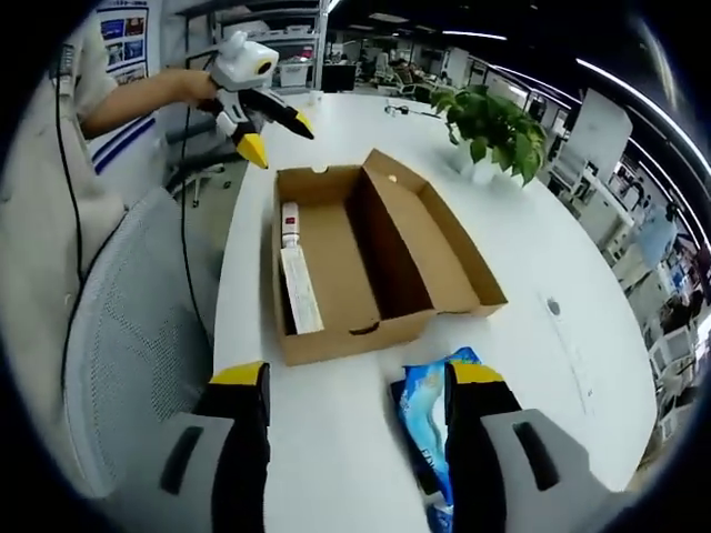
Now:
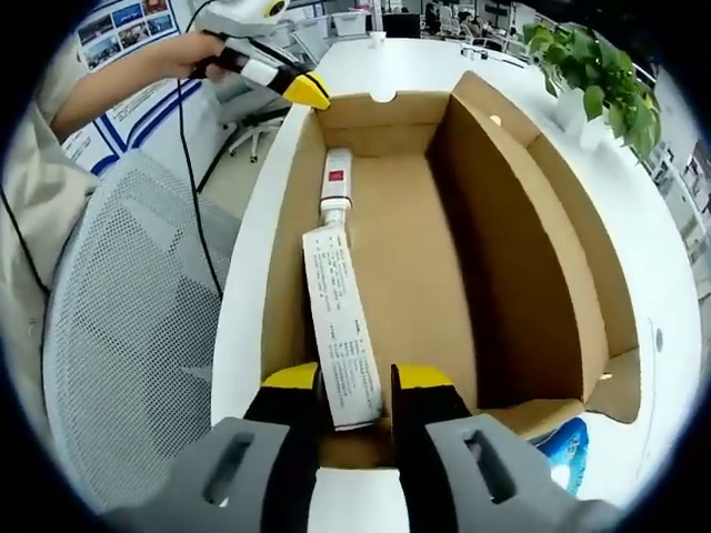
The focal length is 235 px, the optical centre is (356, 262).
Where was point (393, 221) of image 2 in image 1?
[325, 247]
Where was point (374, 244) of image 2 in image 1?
[314, 260]
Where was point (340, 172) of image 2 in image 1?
[292, 218]
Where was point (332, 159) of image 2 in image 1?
[286, 209]
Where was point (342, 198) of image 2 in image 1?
[295, 234]
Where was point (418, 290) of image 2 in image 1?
[341, 282]
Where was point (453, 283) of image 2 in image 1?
[362, 278]
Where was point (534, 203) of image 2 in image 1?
[399, 226]
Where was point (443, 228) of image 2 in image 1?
[355, 249]
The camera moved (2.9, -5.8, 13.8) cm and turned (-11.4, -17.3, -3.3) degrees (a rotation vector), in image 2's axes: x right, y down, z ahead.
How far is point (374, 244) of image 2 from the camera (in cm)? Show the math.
Same point in image 1: (314, 260)
Lens distortion: small
With the camera's turn undone = (314, 260) rotated by (11.4, 17.3, 3.3) degrees = (387, 212)
Disparity in y = 212 - 244 = -32 px
Pixels from centre = 212 - 262 = -50 px
Depth = (focal length * move down - pixels from centre * move ahead) / disparity = (235 * (-5.8) - (-50) * 13.8) / (-32) = (-1363 - (-690)) / (-32) = -673 / (-32) = 21.0 cm
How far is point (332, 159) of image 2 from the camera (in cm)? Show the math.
Same point in image 1: (286, 209)
Lens distortion: too large to triangulate
Depth by eye ~ 23.3 cm
